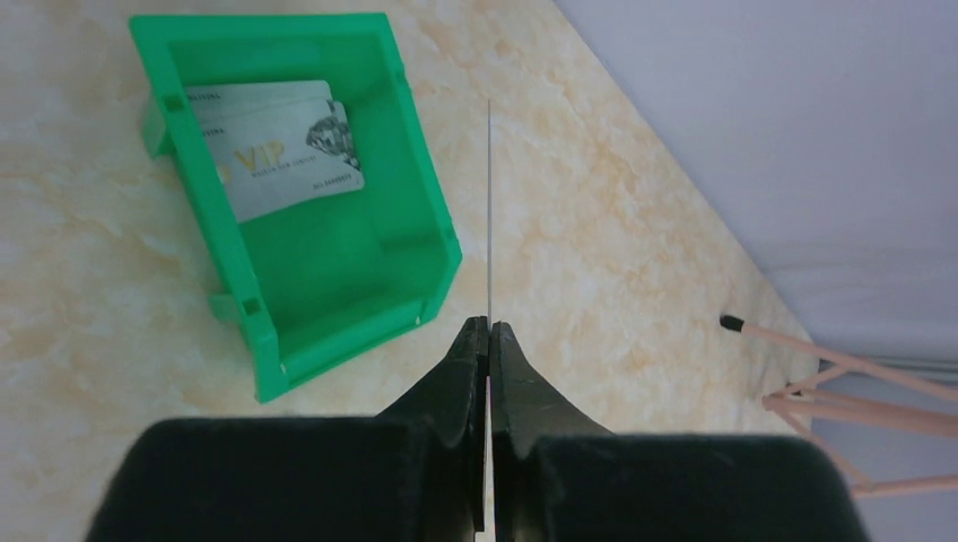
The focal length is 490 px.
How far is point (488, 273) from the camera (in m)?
0.399
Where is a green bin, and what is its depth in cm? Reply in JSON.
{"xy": [337, 265], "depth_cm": 31.4}
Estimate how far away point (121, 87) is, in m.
0.249
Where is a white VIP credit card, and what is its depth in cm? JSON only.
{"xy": [280, 147], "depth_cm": 27.6}
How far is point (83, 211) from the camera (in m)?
0.237
